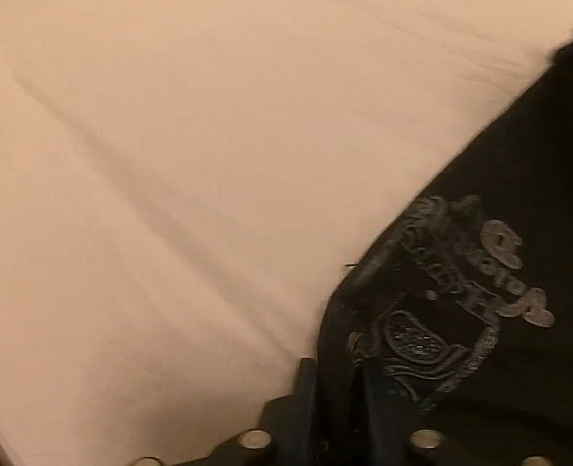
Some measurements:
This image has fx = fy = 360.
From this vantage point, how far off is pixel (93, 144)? Somewhere near 17.0 centimetres.
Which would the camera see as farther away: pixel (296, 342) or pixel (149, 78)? Pixel (149, 78) is further.
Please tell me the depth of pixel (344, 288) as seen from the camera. Close to 13.4 centimetres.
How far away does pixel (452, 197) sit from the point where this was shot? About 13.6 centimetres.
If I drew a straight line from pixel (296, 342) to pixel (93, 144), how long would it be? approx 14.4 centimetres
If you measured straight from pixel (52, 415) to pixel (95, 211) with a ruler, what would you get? I'd say 9.7 centimetres.
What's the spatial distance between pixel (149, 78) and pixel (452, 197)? About 16.7 centimetres apart.
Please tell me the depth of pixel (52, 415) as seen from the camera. The camera is 12.9 centimetres from pixel (52, 415).
